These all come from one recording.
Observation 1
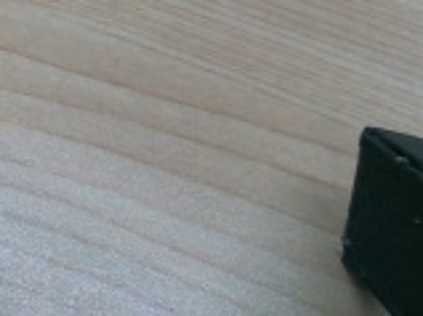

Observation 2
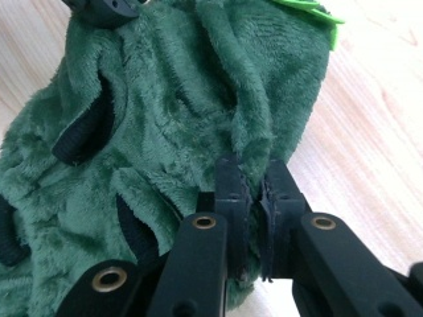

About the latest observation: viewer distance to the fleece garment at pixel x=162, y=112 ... 11.4 cm
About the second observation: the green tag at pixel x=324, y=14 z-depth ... 11.3 cm
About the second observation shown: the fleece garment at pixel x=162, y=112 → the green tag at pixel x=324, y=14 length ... 7.6 cm
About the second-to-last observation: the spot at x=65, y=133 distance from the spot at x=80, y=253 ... 2.4 cm
